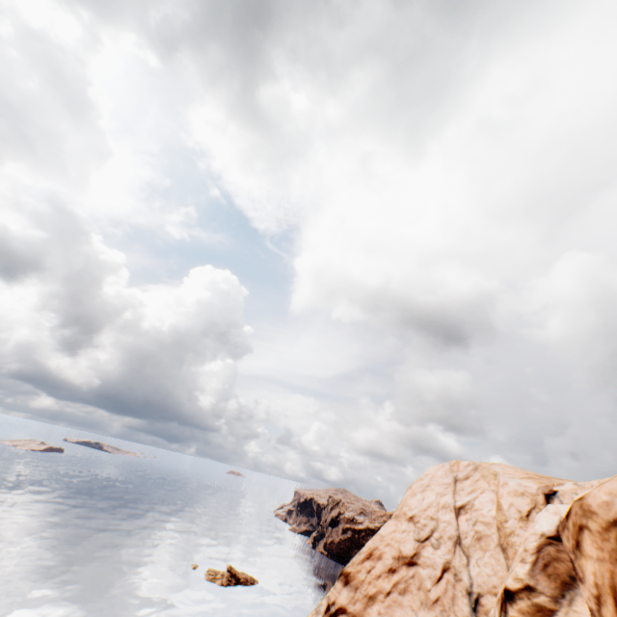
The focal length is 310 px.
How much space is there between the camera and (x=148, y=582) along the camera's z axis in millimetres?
51062

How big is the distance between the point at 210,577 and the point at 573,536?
68.0 metres

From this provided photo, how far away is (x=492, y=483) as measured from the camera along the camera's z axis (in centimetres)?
3688

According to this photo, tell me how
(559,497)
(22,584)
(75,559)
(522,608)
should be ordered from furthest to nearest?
(75,559)
(22,584)
(559,497)
(522,608)

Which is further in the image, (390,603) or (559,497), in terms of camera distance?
(390,603)

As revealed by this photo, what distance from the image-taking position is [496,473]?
37.2 m

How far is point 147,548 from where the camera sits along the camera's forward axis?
65500 mm

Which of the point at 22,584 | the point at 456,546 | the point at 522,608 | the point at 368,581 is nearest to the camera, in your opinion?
the point at 522,608

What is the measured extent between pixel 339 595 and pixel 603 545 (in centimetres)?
4244

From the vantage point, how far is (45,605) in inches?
1540

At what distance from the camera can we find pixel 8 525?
60156mm

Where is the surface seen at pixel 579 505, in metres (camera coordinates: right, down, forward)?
(9.74, 7.07, 11.07)

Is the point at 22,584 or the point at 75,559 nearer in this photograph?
the point at 22,584

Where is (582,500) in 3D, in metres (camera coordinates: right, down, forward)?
(9.83, 6.89, 11.05)

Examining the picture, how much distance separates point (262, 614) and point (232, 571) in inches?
490

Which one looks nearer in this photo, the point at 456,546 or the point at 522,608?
the point at 522,608

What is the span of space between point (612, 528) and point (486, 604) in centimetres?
2714

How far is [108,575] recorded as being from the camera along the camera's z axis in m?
50.5

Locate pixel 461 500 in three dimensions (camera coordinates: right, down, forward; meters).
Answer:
(19.01, 23.92, 38.38)

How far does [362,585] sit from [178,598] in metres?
30.5

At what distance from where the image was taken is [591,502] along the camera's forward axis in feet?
35.4

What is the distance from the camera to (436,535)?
37.5 m

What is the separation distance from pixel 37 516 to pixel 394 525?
3085 inches
